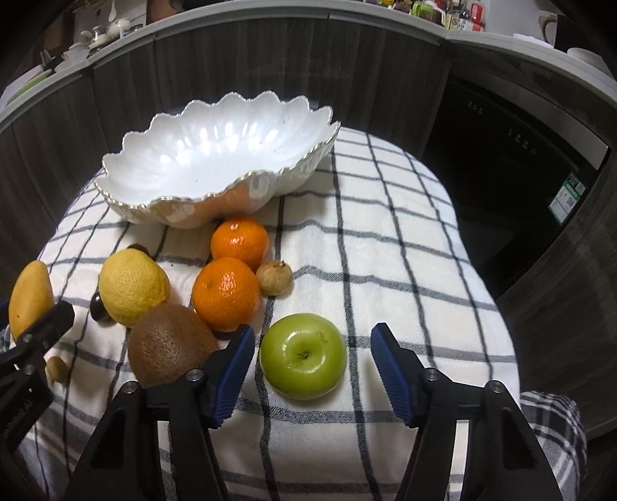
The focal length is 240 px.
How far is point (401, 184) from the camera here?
11.07 inches

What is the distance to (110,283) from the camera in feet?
0.36

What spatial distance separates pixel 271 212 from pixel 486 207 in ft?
1.65

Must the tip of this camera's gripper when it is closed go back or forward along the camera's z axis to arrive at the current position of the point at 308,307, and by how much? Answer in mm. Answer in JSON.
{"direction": "forward", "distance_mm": 41}

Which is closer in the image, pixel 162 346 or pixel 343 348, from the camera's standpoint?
pixel 162 346

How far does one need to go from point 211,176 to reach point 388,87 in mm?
685

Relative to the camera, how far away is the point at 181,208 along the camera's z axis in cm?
14.5

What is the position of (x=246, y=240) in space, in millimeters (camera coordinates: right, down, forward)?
(-47, -18, 166)

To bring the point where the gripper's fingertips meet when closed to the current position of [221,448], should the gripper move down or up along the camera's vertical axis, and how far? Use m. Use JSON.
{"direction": "down", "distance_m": 0.073}

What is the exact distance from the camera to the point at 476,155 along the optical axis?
0.45 meters

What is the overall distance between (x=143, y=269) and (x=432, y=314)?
215 millimetres

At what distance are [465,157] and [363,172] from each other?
44.2 centimetres

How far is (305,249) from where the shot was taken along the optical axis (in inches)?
7.96

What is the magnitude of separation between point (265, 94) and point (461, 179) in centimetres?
54.2

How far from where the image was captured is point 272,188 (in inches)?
6.82

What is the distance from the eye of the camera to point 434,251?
0.21m

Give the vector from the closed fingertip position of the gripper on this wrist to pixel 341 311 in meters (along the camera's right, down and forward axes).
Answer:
(0.020, -0.003, 0.041)

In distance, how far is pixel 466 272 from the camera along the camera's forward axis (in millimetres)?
201

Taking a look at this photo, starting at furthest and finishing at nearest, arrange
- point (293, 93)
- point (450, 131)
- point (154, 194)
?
point (293, 93), point (450, 131), point (154, 194)

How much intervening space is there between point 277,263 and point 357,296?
0.214 ft

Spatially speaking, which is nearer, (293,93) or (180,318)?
(180,318)

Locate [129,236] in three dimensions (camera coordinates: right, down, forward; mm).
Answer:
(-196, -31, 197)

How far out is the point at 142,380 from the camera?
0.291ft

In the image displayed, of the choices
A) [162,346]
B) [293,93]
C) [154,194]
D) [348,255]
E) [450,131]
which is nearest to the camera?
[162,346]

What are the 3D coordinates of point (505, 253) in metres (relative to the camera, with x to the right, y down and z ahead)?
(0.405, -0.026, 0.376)

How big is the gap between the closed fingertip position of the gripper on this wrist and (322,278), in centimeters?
6.4

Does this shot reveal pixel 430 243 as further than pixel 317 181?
No
